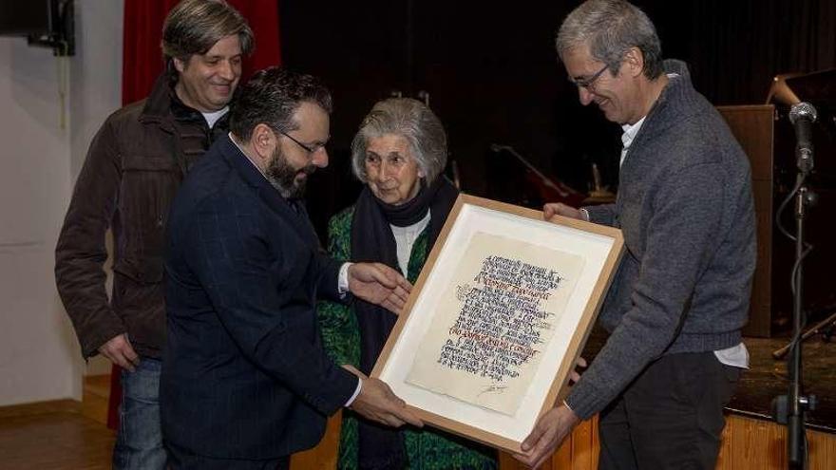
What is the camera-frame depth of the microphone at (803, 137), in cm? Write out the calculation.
Opposite edges: (800, 101), (811, 171)
Real size parallel to the image plane ≈ 14.6 cm
Size in the image = √((811 - 800)² + (171 - 101)²) = 71 px
Focal length ≈ 1140 px
Distance from the camera = focal length · real size / size in the image = 1140 · 14.6 / 71 = 234.4 cm
